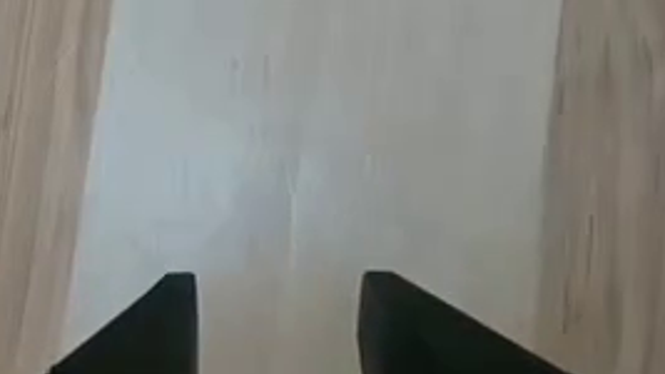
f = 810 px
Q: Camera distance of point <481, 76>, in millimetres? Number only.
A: 152
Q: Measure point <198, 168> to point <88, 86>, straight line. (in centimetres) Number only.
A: 3.0
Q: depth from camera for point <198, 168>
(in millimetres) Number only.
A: 157
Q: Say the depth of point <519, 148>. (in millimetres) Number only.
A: 150
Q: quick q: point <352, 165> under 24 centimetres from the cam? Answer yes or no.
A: yes
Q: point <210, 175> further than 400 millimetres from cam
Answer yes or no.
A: no
